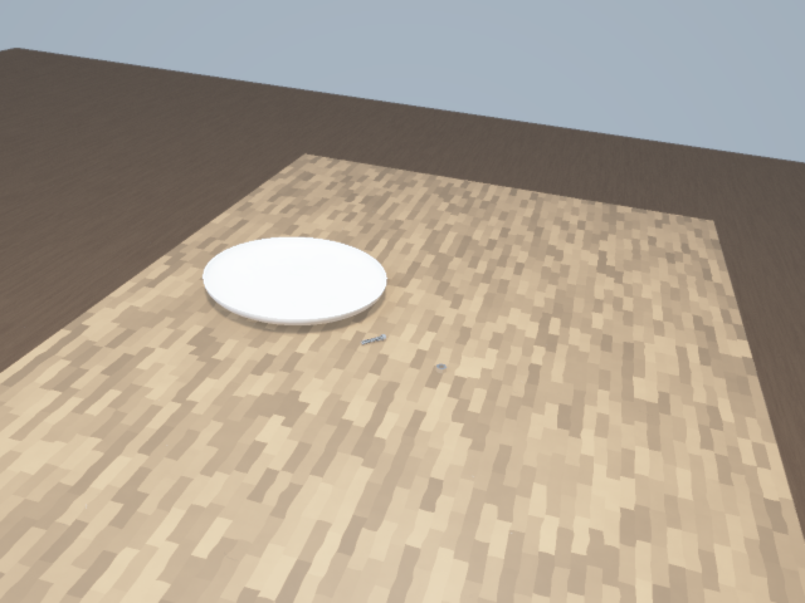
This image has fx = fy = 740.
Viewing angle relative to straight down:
62 degrees
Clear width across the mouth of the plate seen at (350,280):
27 cm
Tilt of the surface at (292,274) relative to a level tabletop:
0 degrees
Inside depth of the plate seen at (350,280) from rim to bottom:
3 cm
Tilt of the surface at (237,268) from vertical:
68 degrees
